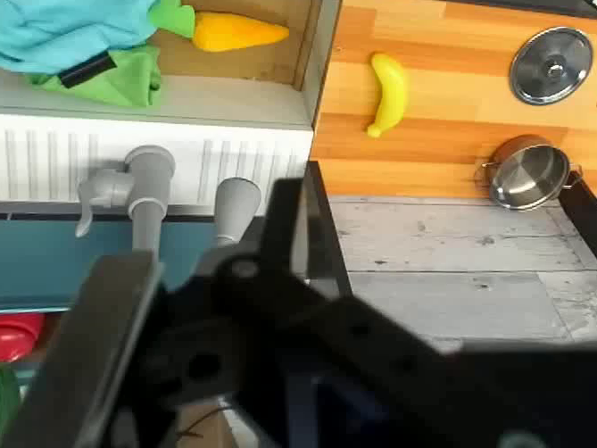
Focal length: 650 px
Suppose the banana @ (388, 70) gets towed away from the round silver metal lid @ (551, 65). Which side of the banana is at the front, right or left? Left.
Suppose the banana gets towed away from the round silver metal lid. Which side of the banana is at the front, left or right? Left.
